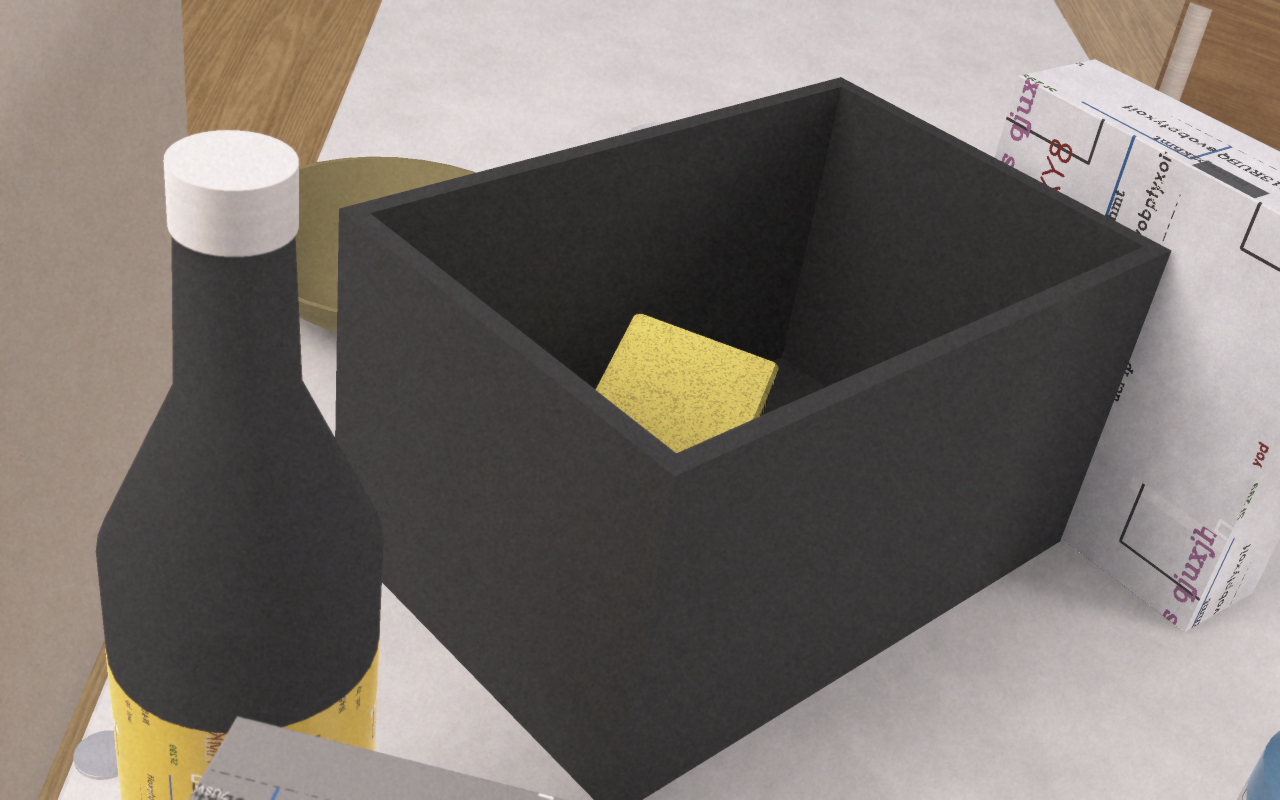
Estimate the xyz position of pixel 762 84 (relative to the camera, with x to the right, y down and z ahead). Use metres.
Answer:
(0.097, -0.249, 1.188)

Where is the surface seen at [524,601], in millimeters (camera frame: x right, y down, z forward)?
(-45, 78, 582)

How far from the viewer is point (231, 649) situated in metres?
0.38

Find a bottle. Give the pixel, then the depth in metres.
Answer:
[236, 501], 0.374 metres

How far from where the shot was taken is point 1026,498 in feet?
2.30

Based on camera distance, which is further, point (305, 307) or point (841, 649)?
point (305, 307)

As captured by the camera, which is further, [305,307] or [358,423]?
[305,307]

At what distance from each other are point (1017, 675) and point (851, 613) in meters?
0.10

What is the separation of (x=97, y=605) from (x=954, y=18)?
1187 mm

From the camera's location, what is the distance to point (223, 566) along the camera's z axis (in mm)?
377

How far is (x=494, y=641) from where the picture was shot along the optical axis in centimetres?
61.1

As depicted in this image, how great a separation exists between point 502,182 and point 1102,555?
349 mm

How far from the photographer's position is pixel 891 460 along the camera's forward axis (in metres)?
0.58

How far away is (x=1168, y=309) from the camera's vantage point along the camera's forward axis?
0.68m

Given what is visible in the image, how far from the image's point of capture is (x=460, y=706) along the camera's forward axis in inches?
24.38

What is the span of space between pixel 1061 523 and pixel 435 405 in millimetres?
337

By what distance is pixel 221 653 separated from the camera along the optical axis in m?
0.39

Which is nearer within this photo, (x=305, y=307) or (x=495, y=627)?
(x=495, y=627)
